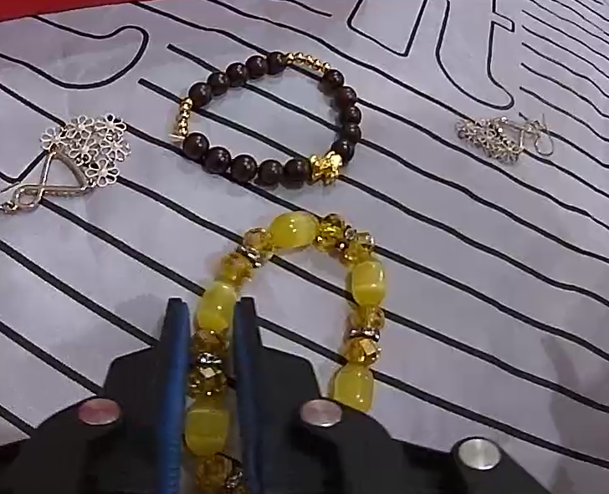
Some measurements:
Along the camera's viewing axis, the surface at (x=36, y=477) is 61 millimeters out.
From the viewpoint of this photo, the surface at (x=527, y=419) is 139 millimeters away.
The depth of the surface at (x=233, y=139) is 159 millimeters.
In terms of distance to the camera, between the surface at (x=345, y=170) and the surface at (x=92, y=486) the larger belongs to the surface at (x=345, y=170).
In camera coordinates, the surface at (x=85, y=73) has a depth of 155 millimeters.
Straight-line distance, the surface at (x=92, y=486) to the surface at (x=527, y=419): 123 millimeters.
